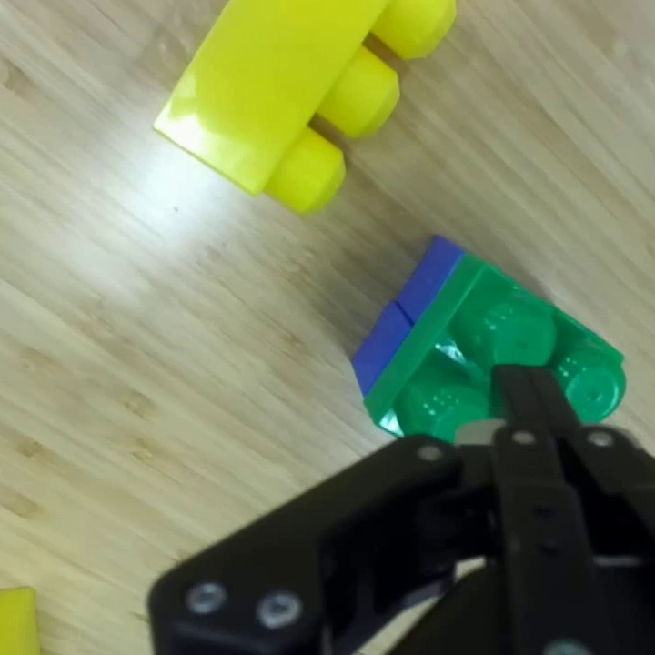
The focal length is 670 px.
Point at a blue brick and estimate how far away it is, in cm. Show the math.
Position in the image: (441, 257)
Edge pixels: (404, 312), (450, 242)
Apparent size = √((450 - 404)² + (312 - 242)²) = 84 px
Actual size ≈ 3.0 cm
Depth = focal length · actual size / apparent size = 670 · 3.0 / 84 = 23.9 cm
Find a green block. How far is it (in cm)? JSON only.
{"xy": [489, 326], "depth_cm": 19.8}
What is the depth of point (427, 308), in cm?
22.4
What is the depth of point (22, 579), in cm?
27.8
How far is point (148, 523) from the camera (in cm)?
28.0
